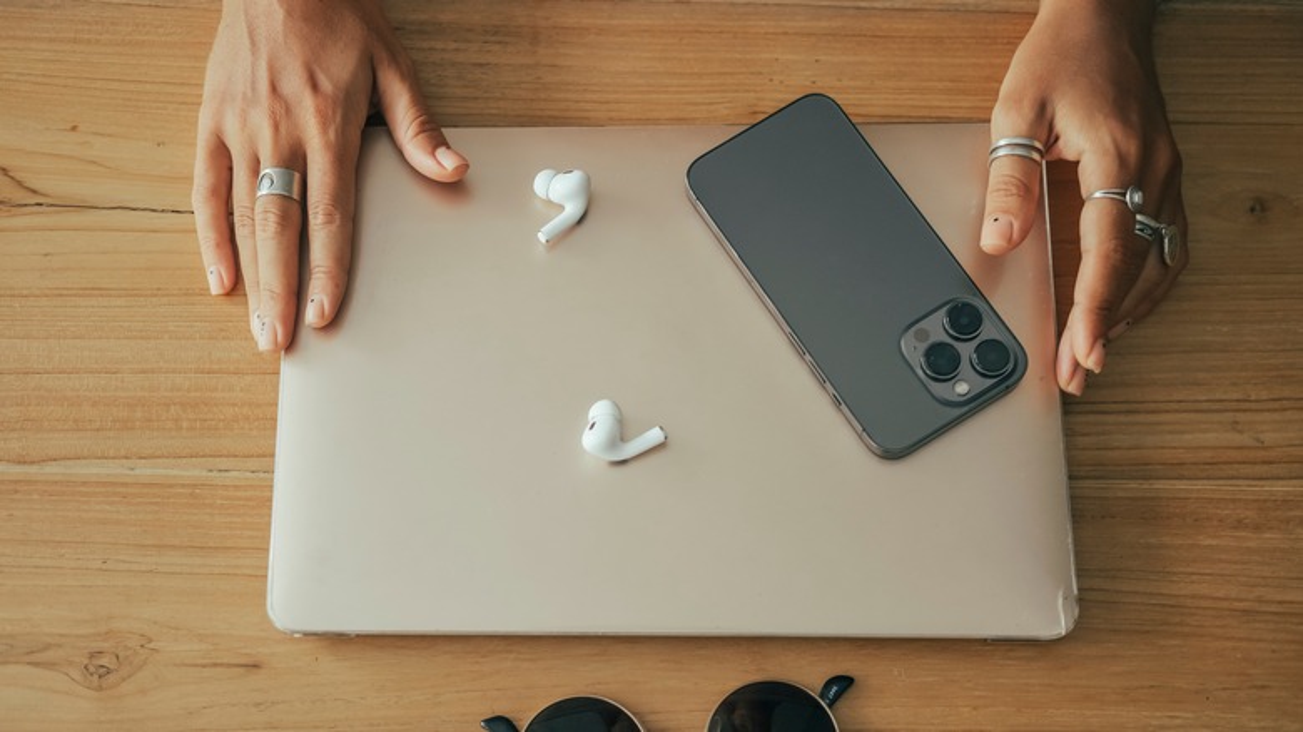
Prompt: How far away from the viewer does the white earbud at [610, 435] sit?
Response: around 24.3 inches

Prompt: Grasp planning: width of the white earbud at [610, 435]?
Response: around 0.8 inches

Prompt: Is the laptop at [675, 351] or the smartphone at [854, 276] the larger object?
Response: the laptop

